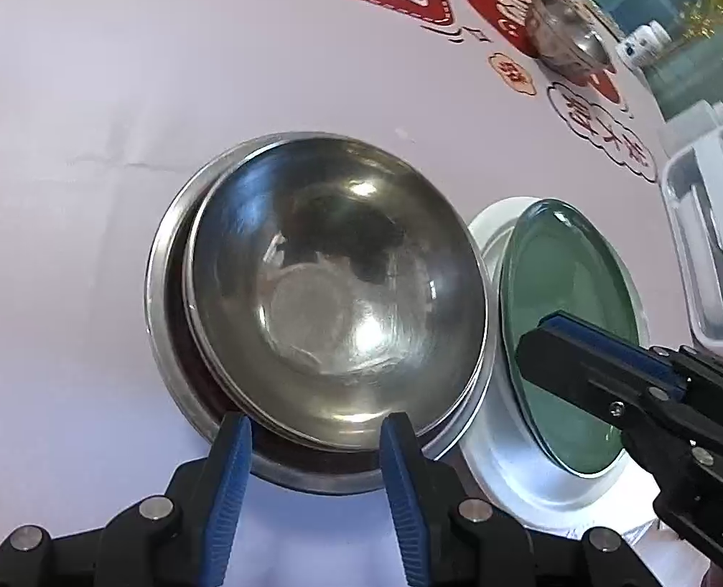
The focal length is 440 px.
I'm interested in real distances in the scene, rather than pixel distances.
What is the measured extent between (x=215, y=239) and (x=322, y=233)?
0.048 metres

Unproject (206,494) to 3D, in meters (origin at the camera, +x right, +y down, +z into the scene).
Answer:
(-0.030, 0.040, 0.078)

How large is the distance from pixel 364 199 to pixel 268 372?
82 millimetres

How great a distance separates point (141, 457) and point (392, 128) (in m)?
0.245

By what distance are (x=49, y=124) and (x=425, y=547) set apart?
0.841 ft

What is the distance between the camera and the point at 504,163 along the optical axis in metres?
0.323

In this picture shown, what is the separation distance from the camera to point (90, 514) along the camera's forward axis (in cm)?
14.9

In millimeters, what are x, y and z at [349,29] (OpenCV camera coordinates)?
(-4, -205, 298)

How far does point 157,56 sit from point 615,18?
2.947 ft

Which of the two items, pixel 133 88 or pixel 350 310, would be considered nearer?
pixel 350 310

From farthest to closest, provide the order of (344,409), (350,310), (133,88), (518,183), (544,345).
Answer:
(518,183) > (133,88) > (350,310) > (344,409) > (544,345)

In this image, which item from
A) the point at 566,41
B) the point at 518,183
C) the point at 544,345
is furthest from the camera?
the point at 566,41

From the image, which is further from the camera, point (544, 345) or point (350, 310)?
point (350, 310)

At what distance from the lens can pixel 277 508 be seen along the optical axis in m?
0.187

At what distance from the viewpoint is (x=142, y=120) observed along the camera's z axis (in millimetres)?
209

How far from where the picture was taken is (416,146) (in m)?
0.286

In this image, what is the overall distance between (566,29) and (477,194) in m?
0.308

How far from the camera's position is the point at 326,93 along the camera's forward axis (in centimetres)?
26.7

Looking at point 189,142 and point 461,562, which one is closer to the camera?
point 461,562

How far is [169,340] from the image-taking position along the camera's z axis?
0.135 meters

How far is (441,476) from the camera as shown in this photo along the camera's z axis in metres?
0.089

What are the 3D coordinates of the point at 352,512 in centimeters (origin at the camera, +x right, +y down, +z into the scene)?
(-0.2, 10.9, 20.1)

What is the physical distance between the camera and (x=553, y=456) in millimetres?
208
